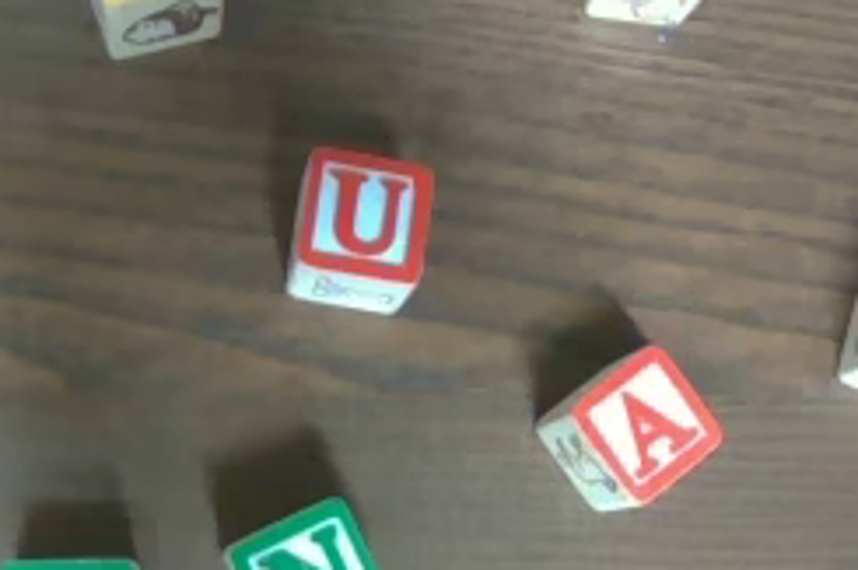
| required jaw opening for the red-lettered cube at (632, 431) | 1.4 inches |
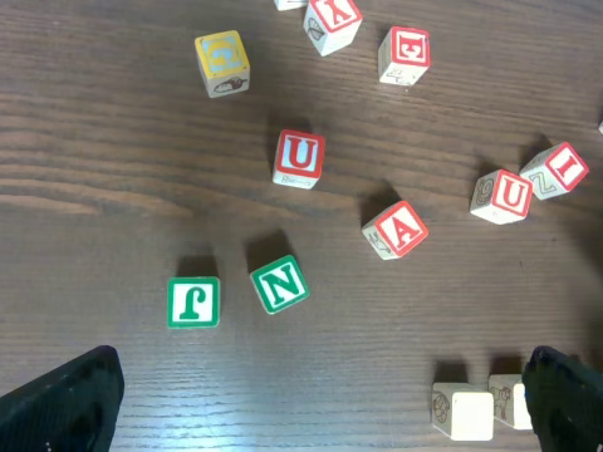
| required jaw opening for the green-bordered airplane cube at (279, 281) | 1.2 inches |
